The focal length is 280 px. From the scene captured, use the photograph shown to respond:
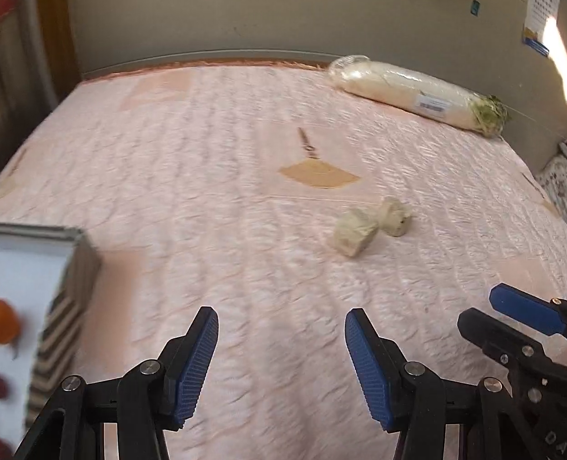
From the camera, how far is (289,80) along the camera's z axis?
41.2 cm

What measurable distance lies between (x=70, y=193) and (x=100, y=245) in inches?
3.52

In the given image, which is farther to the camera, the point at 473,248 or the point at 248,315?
the point at 473,248

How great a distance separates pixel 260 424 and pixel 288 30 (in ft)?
2.323

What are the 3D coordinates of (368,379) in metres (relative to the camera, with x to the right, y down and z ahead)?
(0.029, 0.049, 0.080)

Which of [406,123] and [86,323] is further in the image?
[406,123]

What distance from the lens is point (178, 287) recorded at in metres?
0.169

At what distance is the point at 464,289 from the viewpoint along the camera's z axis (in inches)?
7.48

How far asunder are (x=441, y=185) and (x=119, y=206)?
321 millimetres

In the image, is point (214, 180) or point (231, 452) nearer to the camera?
point (231, 452)

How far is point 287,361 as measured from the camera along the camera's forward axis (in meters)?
0.147

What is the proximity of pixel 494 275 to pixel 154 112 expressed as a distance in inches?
16.68

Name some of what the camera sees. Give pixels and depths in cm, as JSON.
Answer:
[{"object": "long plastic-wrapped white vegetable", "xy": [416, 92], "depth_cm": 34.9}, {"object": "striped tray", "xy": [75, 278], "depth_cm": 13.5}, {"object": "pink quilt", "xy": [239, 169], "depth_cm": 25.1}]

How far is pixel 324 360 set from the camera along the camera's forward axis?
0.150m

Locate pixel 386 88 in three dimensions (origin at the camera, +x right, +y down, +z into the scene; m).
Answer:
(0.151, -0.211, 0.358)

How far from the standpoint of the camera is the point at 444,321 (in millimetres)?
170

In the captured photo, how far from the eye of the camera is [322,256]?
0.198m

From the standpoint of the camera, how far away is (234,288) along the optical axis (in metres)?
0.174
